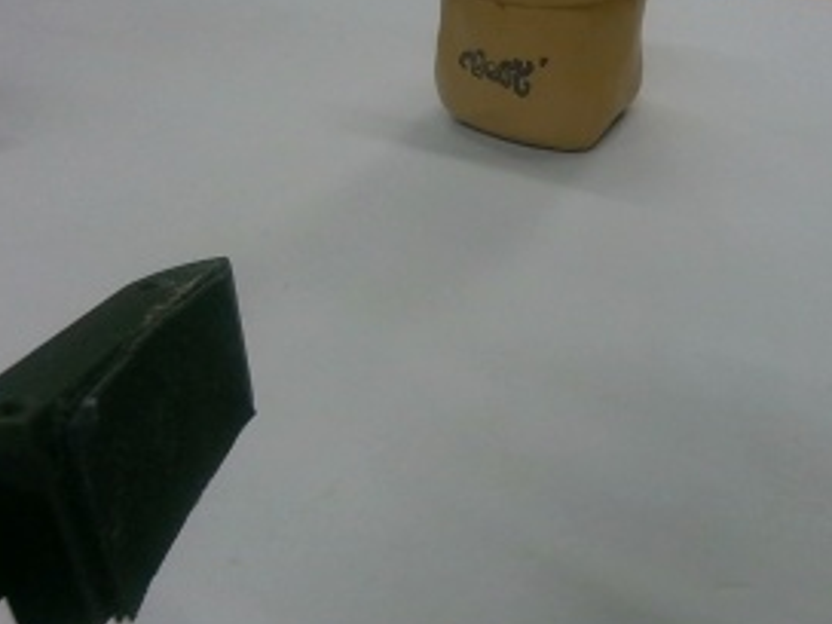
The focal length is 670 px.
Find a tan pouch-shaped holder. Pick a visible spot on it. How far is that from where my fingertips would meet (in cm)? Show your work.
Where the fingertips would meet: at (568, 338), depth ≈ 11.2 cm
Tan pouch-shaped holder: at (542, 4), depth ≈ 22.6 cm
Forward = object depth − fingertip depth = 22.6 − 11.2 = 11.4 cm
Right of the fingertips ≈ 0.0 cm
Down from the fingertips ≈ -10.7 cm
Total distance = √(forward² + right² + down²) = √(11.4² + 0.0² + (-10.7)²) = 15.6 cm
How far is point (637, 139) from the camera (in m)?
0.27
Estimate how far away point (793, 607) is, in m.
0.13
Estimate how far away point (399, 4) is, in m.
0.39
